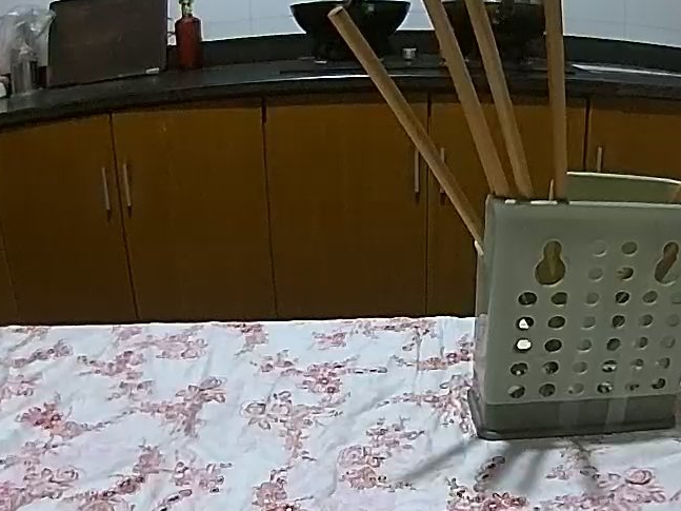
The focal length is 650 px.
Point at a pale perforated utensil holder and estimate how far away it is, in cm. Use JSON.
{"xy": [591, 287], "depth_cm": 33.6}
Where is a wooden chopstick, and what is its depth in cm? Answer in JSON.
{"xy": [497, 182], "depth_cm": 30.8}
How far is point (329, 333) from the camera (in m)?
0.50
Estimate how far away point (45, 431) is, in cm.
37.6
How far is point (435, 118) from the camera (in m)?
1.44
